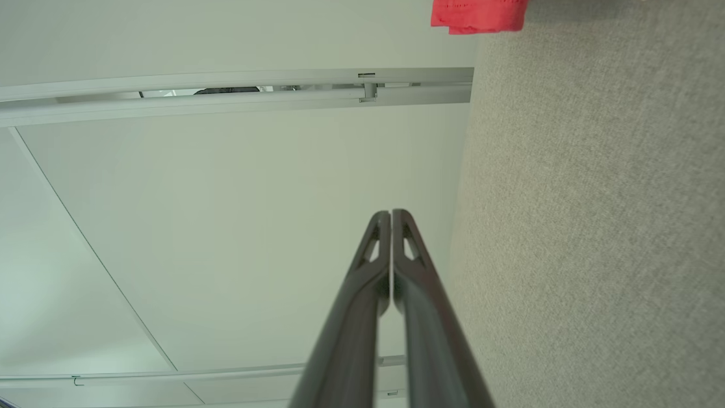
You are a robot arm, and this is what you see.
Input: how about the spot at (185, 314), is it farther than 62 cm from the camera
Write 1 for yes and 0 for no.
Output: 1
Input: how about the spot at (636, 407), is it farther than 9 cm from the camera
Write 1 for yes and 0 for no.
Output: 1
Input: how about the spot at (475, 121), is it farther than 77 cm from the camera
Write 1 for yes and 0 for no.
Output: 0
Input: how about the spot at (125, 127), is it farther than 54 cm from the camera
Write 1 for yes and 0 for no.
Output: 1
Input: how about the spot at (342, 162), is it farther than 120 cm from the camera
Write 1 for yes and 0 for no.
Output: 0
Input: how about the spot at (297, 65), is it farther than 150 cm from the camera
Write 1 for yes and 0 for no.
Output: 0
